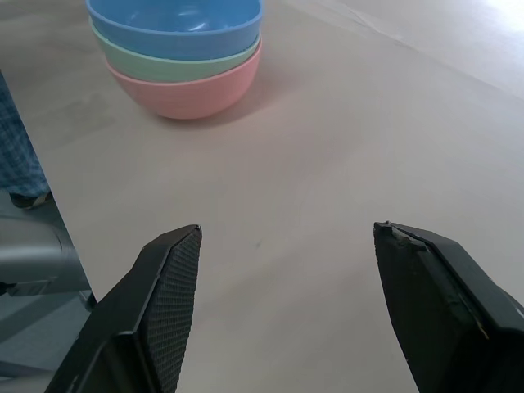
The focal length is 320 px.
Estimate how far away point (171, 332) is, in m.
0.070
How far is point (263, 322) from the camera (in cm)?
16.0
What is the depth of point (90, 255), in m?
0.207
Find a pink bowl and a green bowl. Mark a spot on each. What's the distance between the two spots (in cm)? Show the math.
Pink bowl: at (199, 98), depth ≈ 25.5 cm
Green bowl: at (133, 65), depth ≈ 23.4 cm
Difference in the image plane ≈ 4.8 cm
Depth difference = 25.5 − 23.4 = 2.1 cm
Straight-line distance = √(difference in the image plane² + depth difference²) = √(4.8² + 2.1²) = 5.2 cm
